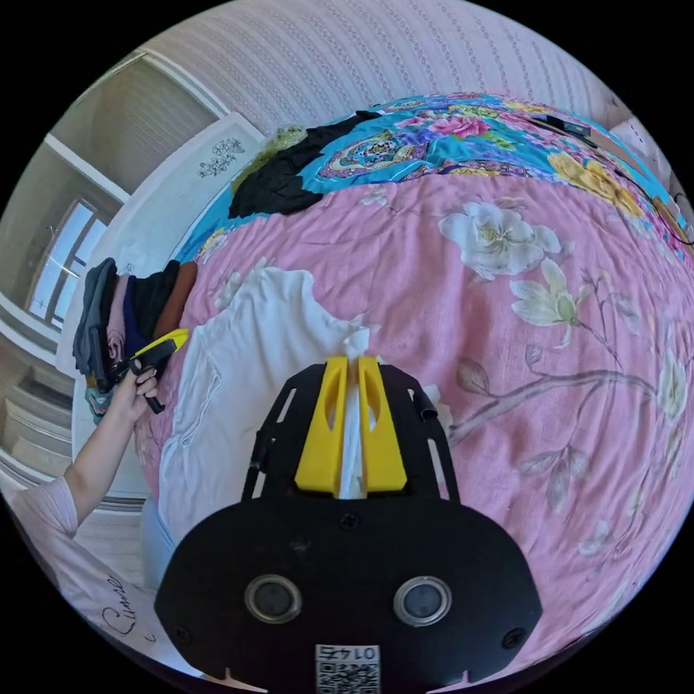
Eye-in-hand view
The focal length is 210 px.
3D dist the spot at pixel (250,413) to the spot at pixel (185,414) (inches) = 6.7
lens-to-spot at pixel (185,414) distance (inches) = 10.6
the spot at pixel (250,413) distance from viewpoint (inches) = 8.4
more distant of the spot at pixel (347,232) / the spot at pixel (452,377) = spot at pixel (347,232)
the spot at pixel (468,404) camera range (inches) = 4.7
viewer distance to the spot at pixel (484,341) (inches) = 4.9
the spot at pixel (452,357) camera depth (inches) = 5.3
